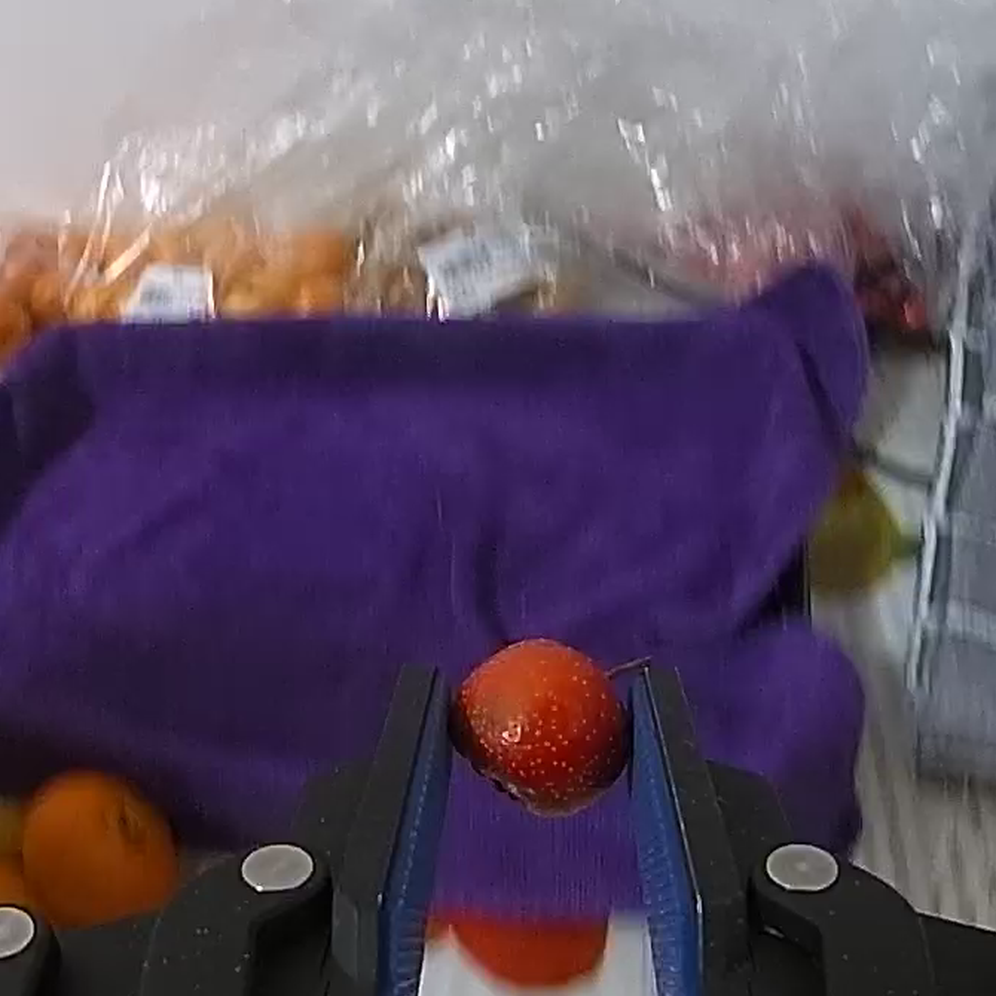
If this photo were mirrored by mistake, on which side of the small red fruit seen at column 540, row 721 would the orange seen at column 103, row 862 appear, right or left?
right
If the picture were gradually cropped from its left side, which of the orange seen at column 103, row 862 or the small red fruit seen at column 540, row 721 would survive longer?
the small red fruit
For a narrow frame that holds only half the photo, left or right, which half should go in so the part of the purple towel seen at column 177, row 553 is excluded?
right
